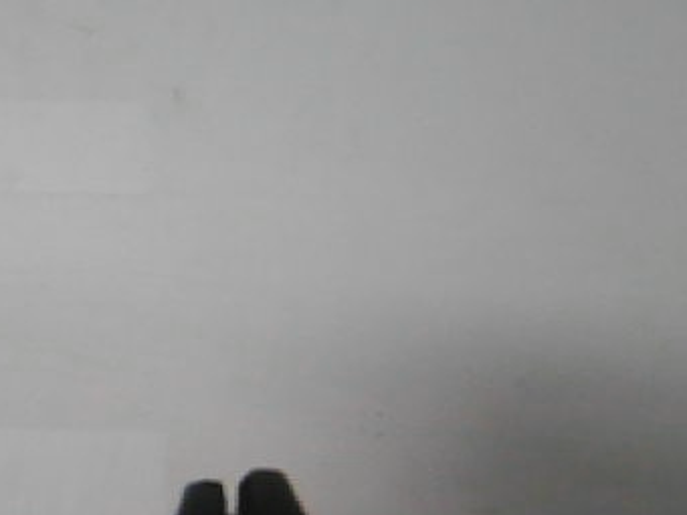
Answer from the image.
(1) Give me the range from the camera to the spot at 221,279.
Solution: That's 31.1 centimetres.
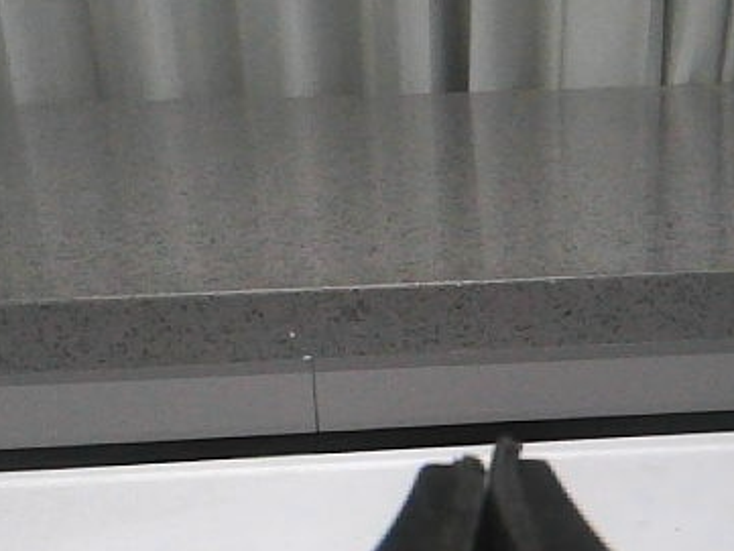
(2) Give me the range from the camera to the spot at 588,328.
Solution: That's 50.9 centimetres.
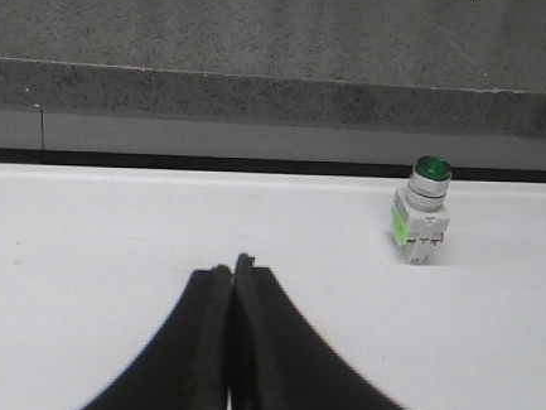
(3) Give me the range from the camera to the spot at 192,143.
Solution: That's 52.9 centimetres.
